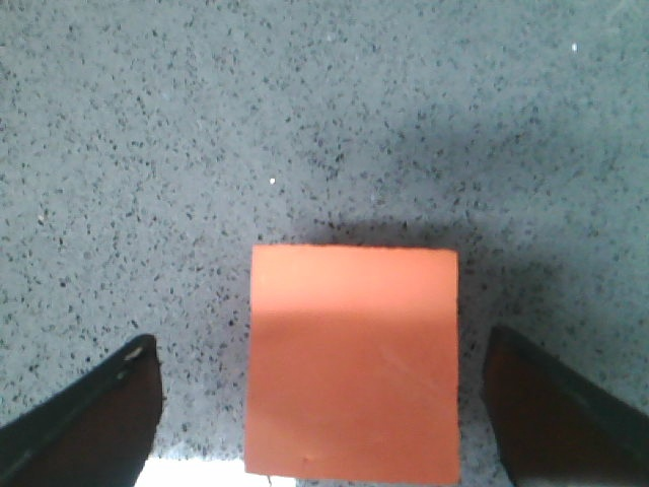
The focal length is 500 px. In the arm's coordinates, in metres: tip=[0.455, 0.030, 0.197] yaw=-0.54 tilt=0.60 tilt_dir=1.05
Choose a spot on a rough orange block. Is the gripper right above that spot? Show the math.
Rough orange block: pixel (352, 374)
Where the gripper would land: (334, 366)
Offset right in the image ≈ 0.005 m
Offset up in the image ≈ -0.002 m
Image right, in the arm's axes = (cos(yaw), sin(yaw)) = (cos(-0.54), sin(-0.54)) = (0.858, -0.514)
Image up, in the arm's axes = (-sin(yaw), cos(yaw)) = (0.514, 0.858)
Move = offset right × image right + offset up × image up = 0.005 × (0.858, -0.514) + (-0.002) × (0.514, 0.858) = (0.003, -0.004) m
Goal = tip + move = (0.455, 0.030) + (0.003, -0.004) = (0.458, 0.026) m
Distance to move = √(0.003² + (-0.004)²) = 0.005 m
Lined up (within 0.02 m)? 0.005 < 0.02, so yes
